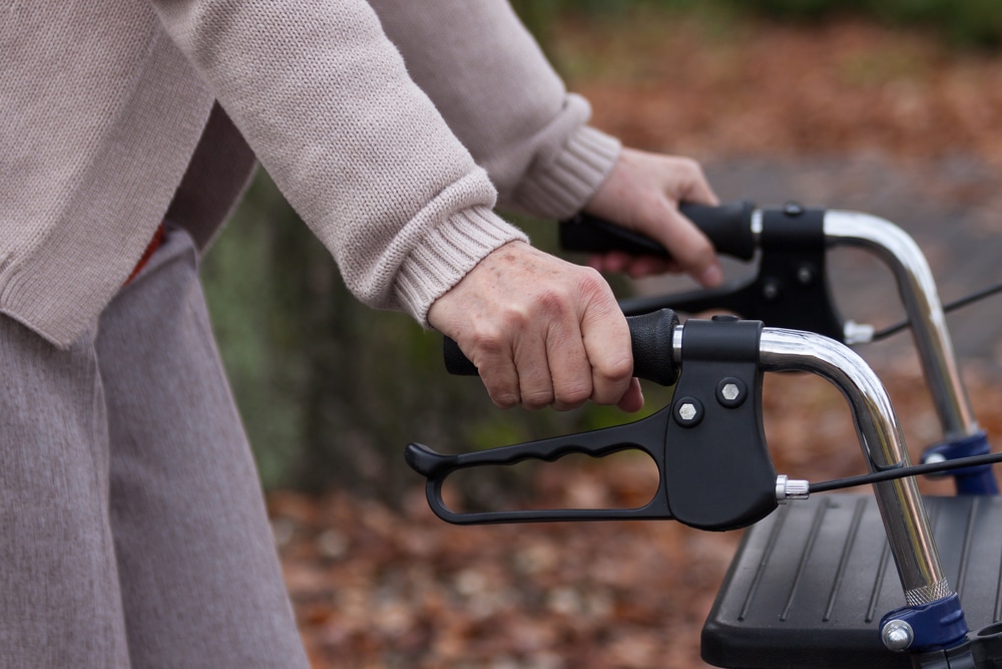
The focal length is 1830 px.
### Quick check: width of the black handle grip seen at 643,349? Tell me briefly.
About 3.3 cm.

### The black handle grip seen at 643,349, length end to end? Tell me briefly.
Maybe 12.7 cm.

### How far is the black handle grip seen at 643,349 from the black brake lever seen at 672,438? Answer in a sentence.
The distance is about 5.2 cm.

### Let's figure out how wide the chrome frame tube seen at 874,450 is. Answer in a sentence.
I'd put it at 2.3 cm.

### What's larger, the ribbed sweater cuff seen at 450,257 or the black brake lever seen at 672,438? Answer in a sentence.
The black brake lever is bigger.

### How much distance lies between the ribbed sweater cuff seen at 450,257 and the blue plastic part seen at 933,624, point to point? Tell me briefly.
About 34.0 cm.

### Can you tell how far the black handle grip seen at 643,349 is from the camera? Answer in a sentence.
It's about 102.2 cm away.

